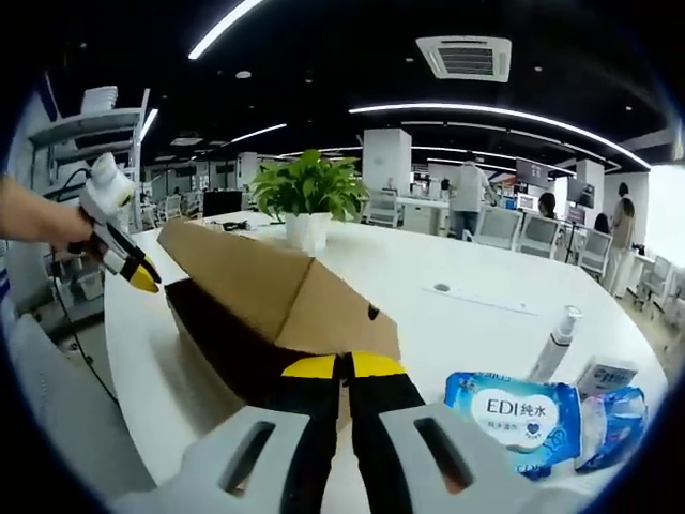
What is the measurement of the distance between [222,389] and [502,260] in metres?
0.901

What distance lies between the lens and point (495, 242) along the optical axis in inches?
72.36

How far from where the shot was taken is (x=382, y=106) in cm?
348.7

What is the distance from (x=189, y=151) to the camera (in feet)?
16.333

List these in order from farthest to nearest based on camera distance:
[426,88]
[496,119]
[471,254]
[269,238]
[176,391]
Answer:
[496,119] > [426,88] > [269,238] > [471,254] > [176,391]

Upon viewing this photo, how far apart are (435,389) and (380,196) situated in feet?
11.096

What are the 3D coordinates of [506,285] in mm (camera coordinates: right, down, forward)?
(444, 88, 492)

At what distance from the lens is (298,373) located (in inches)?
3.34

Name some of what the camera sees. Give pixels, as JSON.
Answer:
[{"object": "slim spray bottle", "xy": [557, 338]}, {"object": "lid", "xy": [256, 285]}, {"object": "blue tissue pack", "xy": [514, 418]}]

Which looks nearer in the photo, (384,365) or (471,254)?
(384,365)

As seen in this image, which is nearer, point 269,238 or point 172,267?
point 172,267

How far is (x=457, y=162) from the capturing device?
5.397m

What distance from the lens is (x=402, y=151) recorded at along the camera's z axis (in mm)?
5164

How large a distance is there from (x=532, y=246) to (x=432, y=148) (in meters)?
4.796

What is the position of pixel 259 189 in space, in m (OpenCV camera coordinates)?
(-0.274, -0.209, 0.681)

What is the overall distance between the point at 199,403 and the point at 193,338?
8.0 cm

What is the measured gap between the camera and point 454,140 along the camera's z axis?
519.4 cm

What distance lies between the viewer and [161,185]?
4605mm
